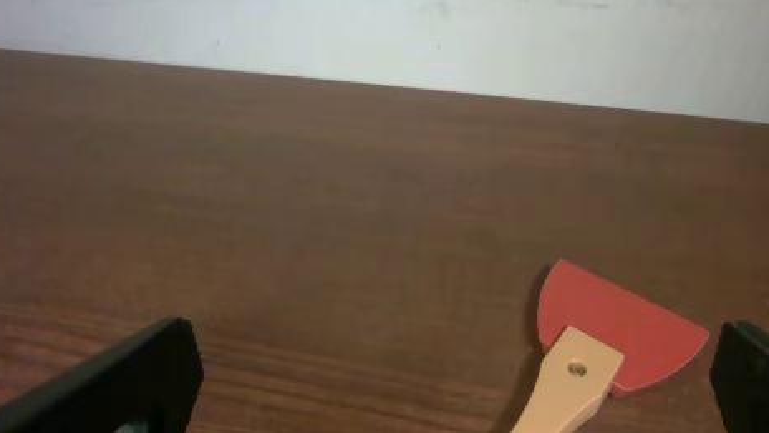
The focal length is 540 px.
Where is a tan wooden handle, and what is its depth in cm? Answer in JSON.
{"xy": [582, 362], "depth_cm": 28.6}
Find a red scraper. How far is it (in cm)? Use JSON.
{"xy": [619, 342], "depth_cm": 30.2}
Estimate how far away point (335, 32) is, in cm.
62.0
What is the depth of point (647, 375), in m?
0.284
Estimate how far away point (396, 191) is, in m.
0.449
